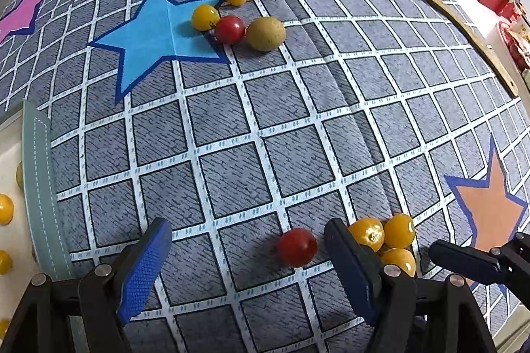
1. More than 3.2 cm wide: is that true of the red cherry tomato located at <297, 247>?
no
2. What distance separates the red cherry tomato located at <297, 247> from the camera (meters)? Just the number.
0.111
